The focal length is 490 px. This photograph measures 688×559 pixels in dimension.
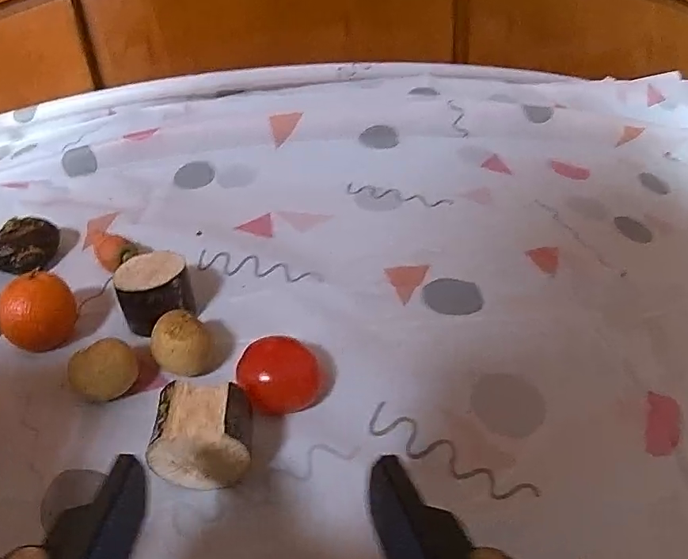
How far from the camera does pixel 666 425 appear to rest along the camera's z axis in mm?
170

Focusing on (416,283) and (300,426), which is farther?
(416,283)

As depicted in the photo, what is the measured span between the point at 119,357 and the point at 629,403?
213 mm

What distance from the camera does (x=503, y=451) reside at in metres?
0.163

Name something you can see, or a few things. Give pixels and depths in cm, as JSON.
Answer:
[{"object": "dark cut stub", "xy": [157, 292], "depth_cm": 19.8}, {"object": "white cloth", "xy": [545, 225], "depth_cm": 28.9}]

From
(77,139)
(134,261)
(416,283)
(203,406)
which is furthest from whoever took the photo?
(77,139)

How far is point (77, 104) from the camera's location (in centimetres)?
42.9

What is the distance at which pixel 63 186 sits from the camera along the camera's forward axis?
0.328m

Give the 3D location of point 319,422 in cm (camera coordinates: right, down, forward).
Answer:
(-0.8, 5.2, 17.3)

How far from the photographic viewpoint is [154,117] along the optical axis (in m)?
0.414

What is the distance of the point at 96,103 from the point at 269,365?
40.9 cm

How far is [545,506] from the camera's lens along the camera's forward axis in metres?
0.145

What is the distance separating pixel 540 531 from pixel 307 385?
98 millimetres

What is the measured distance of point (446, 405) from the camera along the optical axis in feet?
0.593

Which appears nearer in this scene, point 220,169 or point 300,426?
point 300,426

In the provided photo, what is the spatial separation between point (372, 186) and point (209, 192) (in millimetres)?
109

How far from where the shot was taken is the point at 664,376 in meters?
0.191

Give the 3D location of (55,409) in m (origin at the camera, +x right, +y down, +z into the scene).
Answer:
(-0.117, 0.052, 0.169)
